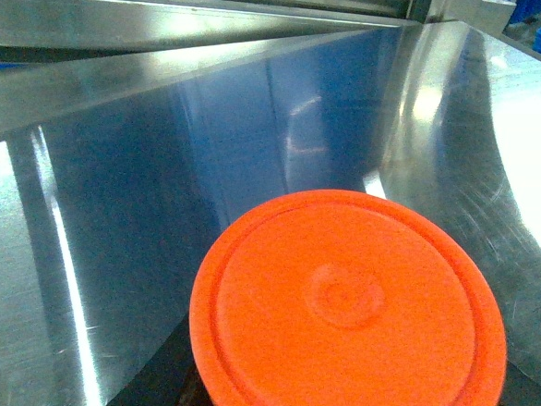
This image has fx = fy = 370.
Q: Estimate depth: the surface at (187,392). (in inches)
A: 2.4 in.
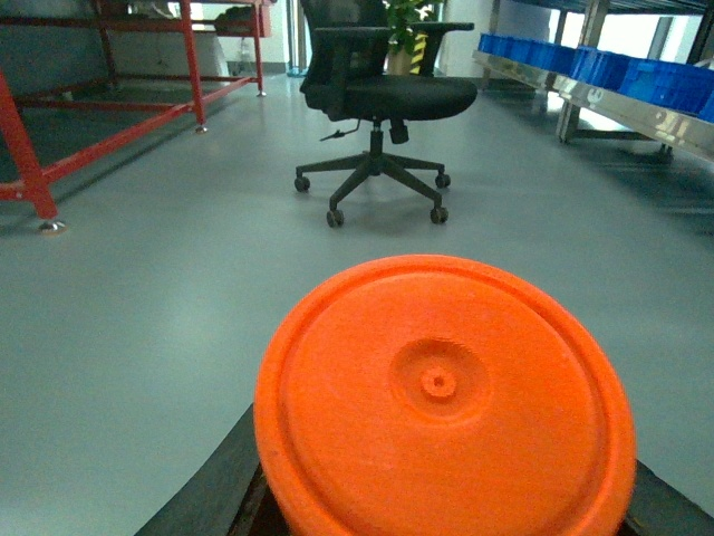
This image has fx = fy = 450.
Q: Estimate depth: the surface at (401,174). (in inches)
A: 65.8 in.
